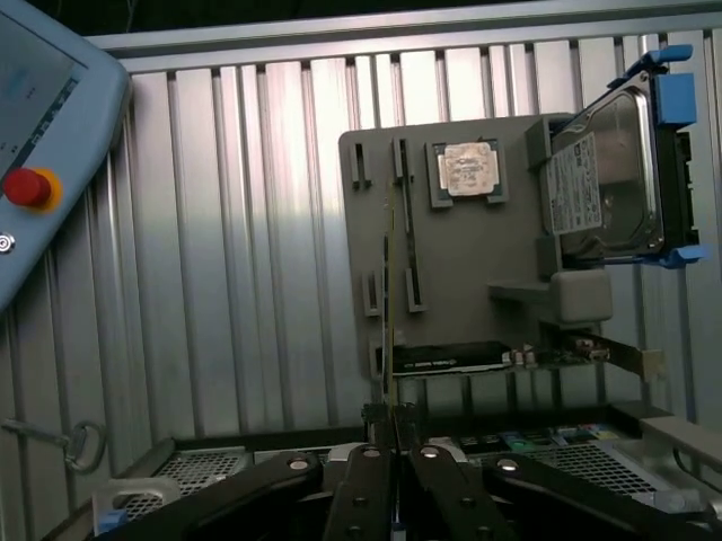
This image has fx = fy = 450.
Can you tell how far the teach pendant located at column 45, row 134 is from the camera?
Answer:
35.4 centimetres
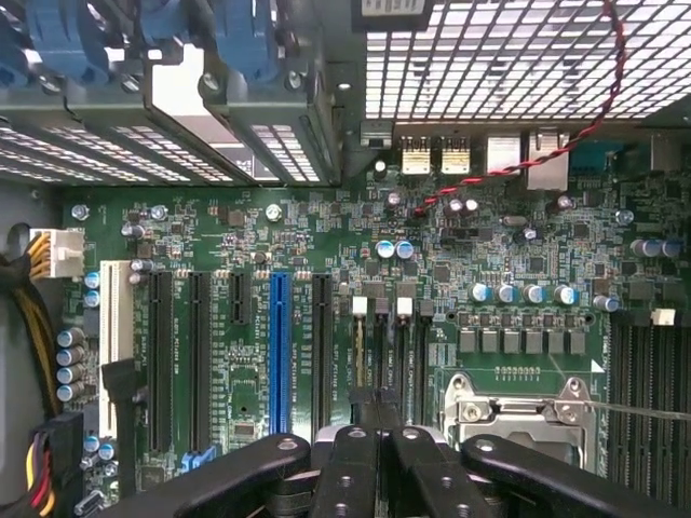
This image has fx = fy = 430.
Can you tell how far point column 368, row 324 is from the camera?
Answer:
20.8 centimetres
